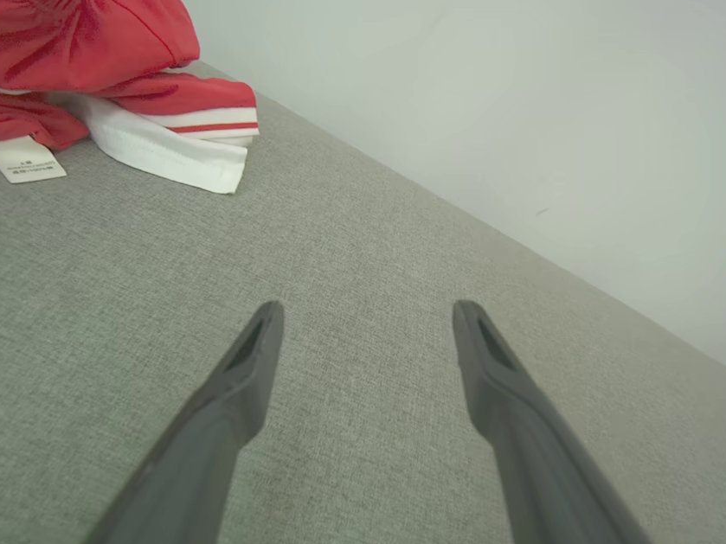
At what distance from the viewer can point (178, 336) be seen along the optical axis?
0.641 feet

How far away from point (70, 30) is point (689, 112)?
65.8 centimetres

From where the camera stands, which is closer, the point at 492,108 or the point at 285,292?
the point at 285,292

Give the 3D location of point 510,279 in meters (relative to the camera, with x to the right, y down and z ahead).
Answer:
(0.133, 0.008, 0.380)

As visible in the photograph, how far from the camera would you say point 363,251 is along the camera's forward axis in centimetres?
30.1

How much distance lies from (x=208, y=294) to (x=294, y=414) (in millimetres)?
77

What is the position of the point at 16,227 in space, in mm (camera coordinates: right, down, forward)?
(-166, -21, 198)

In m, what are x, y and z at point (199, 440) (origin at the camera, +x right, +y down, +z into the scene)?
(-0.028, 0.029, 0.069)

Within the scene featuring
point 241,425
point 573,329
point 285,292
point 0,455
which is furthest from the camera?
point 573,329

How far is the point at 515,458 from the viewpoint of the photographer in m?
0.07

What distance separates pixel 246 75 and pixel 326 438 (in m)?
0.56

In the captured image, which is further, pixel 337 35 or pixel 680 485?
pixel 337 35

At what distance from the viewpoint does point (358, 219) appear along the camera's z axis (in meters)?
0.33

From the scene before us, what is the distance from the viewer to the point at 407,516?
0.18 m

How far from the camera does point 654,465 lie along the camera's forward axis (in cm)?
28.6

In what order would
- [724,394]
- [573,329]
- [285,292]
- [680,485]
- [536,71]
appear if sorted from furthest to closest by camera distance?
[536,71] > [724,394] > [573,329] > [680,485] > [285,292]

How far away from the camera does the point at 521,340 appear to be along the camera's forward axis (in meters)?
0.32

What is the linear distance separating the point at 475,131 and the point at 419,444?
0.49 m

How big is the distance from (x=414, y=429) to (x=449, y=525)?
0.05m

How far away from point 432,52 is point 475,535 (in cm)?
54.6

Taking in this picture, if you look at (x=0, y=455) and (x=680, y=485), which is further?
(x=680, y=485)

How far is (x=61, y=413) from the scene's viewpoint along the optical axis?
155 mm

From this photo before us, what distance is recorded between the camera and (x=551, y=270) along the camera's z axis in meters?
0.46
